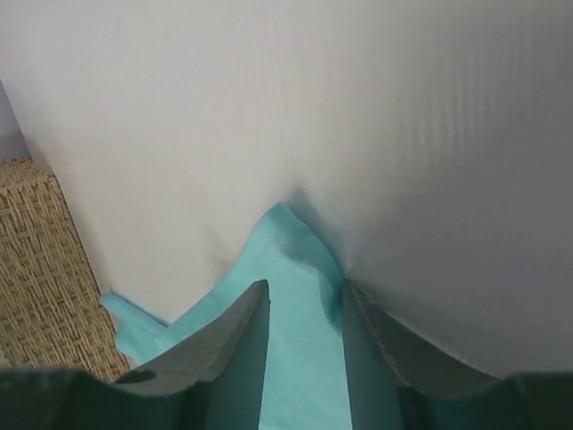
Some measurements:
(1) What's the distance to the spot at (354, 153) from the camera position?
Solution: 13.4 centimetres.
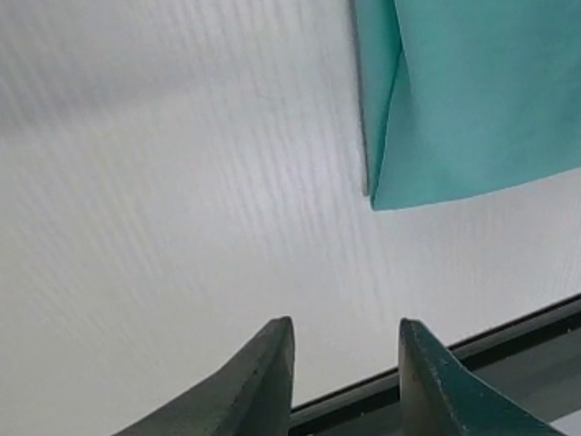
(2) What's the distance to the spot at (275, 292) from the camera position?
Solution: 30.6 centimetres.
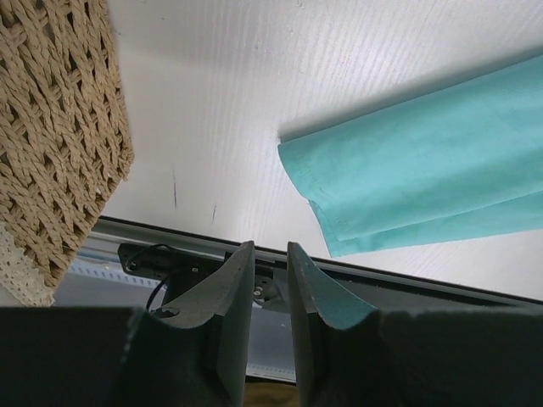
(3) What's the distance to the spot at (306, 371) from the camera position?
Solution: 7.2 centimetres.
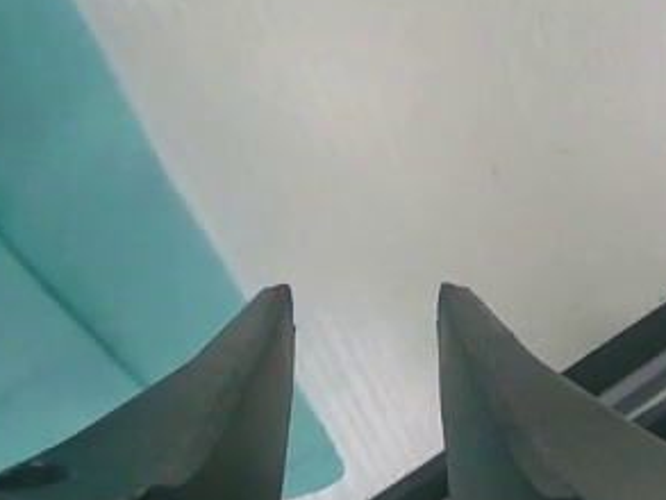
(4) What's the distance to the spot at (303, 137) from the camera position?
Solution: 25.5 centimetres.
